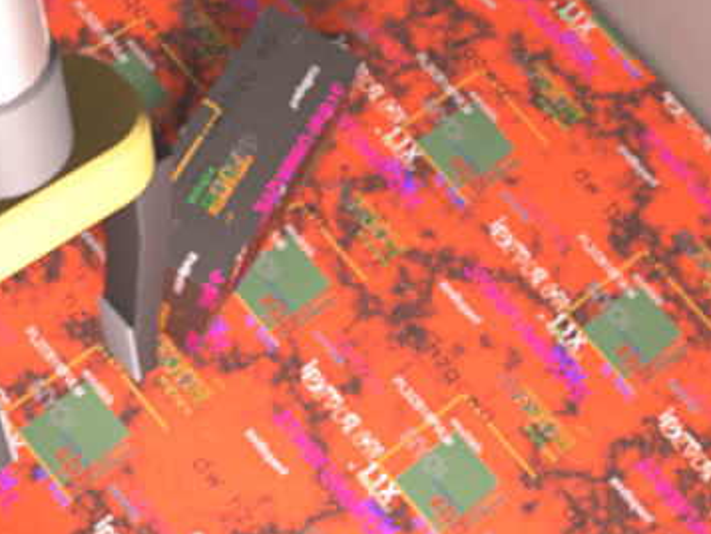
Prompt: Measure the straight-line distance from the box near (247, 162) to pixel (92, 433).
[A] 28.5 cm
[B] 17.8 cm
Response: B

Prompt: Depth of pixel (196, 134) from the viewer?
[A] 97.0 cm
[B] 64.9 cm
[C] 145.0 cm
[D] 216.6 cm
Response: A

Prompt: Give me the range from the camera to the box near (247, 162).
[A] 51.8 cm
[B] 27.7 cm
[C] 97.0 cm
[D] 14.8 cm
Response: C

